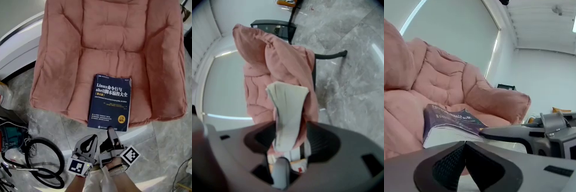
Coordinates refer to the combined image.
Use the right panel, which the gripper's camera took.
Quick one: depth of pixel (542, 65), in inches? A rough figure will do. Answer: Approx. 95 in
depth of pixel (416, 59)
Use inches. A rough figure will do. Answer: Approx. 17 in
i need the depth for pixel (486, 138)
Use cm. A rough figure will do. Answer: Approx. 15 cm
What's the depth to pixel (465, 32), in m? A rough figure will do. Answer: Approx. 1.24 m
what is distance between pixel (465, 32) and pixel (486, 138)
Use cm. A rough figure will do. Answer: Approx. 155 cm
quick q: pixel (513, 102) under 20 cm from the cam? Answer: No
